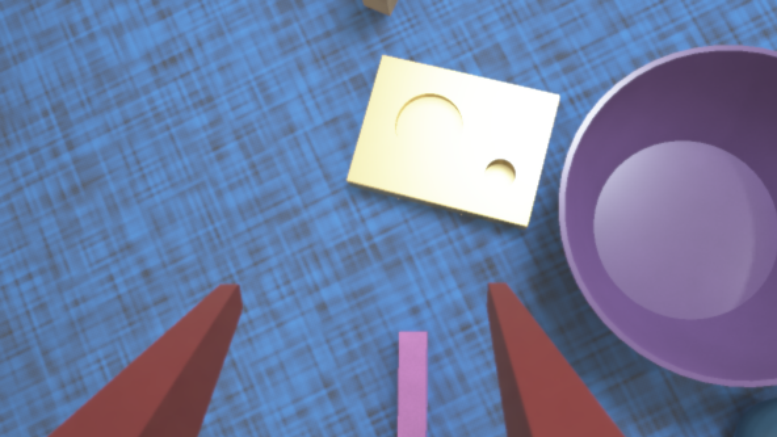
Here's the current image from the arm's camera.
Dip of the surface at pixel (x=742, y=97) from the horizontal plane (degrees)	65
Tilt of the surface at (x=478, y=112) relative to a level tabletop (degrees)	0
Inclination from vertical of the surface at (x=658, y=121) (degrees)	30
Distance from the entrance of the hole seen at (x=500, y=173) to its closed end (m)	0.01
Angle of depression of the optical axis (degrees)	79
